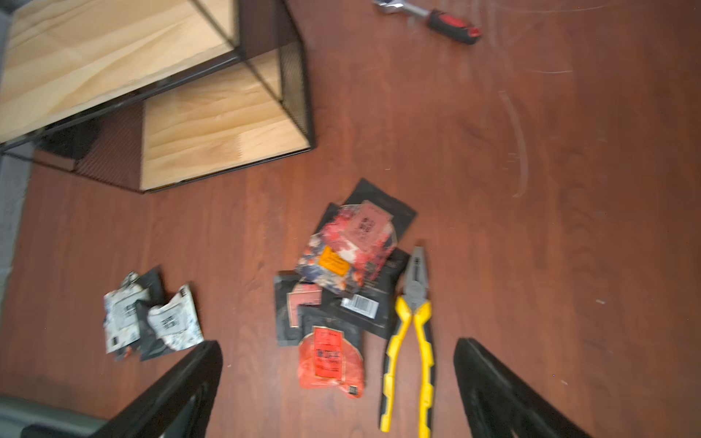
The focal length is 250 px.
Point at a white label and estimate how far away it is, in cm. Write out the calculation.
Location: (361, 304)
Edges: (343, 298), (376, 311)
Size in the image = sqrt((376 - 343)**2 + (311 - 298)**2) = 35 px
Actual size ~ 3.7 cm
Depth = focal length * actual size / size in the image = 250 * 3.7 / 35 = 26.4 cm
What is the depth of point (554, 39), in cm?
27.2
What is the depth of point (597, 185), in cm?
24.2
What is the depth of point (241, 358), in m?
0.313
